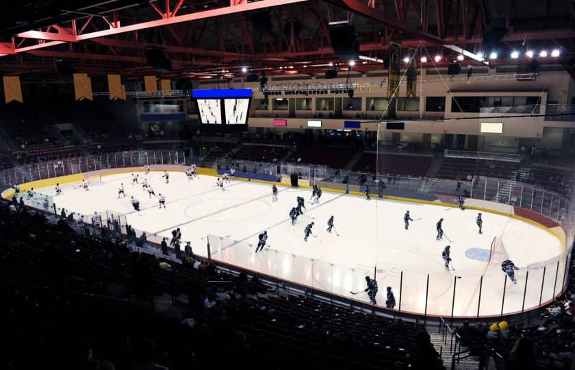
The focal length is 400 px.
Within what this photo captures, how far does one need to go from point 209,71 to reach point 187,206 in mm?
11315

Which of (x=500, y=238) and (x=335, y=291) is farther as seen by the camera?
(x=500, y=238)

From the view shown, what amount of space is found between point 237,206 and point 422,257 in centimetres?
1200

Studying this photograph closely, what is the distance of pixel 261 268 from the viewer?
42.8ft

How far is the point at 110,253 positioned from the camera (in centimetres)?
1245

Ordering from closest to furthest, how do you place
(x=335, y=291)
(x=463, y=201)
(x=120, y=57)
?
(x=335, y=291) → (x=120, y=57) → (x=463, y=201)

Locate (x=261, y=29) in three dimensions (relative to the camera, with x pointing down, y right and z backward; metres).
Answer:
(-4.83, -0.82, -12.36)

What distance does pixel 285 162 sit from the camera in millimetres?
35375

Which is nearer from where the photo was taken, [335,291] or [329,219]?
[335,291]

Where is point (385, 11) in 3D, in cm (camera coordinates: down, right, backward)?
(-487, 276, -1120)

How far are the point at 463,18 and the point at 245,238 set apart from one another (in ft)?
38.9

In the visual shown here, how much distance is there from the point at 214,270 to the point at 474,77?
22941 mm

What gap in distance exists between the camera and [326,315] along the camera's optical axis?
373 inches

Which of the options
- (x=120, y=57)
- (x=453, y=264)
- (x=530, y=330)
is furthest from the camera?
(x=120, y=57)

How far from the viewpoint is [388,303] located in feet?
35.6

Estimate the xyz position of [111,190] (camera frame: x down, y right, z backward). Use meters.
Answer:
(0.37, -12.87, -29.11)

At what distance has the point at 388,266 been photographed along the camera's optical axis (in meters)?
14.3

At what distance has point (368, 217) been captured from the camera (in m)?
21.5

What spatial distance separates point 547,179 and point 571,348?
39.0 ft

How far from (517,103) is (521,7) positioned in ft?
48.1

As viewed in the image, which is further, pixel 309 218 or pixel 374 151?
pixel 374 151

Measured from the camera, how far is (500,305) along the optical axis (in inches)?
421

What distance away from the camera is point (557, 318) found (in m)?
9.59
